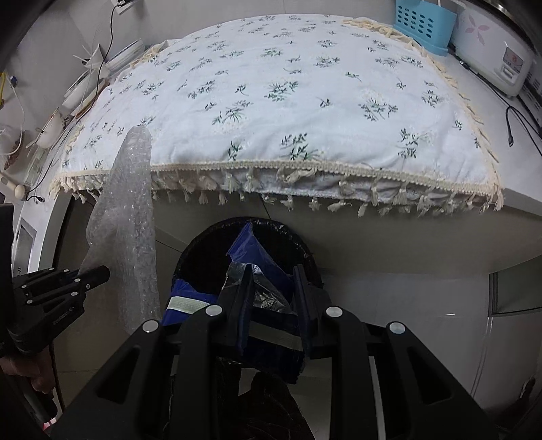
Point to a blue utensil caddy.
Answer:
[423,26]

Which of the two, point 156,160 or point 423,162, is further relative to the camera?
point 156,160

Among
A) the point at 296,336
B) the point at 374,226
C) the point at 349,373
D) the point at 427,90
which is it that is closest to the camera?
the point at 349,373

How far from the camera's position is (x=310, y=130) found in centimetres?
17.5

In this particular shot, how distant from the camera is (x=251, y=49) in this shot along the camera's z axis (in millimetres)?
279

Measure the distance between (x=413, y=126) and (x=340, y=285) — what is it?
0.83 m

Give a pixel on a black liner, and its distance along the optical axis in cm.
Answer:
(301, 246), 36.1 cm

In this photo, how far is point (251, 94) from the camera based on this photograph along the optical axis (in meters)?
0.21

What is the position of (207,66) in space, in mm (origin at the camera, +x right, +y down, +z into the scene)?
(-120, -268, 275)

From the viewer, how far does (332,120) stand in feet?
0.58

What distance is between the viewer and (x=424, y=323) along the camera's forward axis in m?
0.74

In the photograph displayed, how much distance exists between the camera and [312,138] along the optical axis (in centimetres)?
17.2

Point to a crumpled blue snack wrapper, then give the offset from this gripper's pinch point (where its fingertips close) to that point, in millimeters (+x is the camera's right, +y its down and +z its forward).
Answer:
(267, 304), offset (-6, 9, -23)

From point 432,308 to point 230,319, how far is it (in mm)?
1129

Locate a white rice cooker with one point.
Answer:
[491, 57]

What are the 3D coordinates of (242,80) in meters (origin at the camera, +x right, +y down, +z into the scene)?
(-0.045, -0.190, 0.233)

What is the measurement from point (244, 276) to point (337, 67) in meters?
0.28

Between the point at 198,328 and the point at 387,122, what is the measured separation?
222mm

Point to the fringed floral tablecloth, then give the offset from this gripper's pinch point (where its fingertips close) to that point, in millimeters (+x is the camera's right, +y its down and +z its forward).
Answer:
[288, 84], offset (14, -201, 85)

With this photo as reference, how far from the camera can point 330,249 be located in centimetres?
51.0

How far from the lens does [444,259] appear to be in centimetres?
49.4

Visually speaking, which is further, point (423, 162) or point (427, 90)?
point (427, 90)
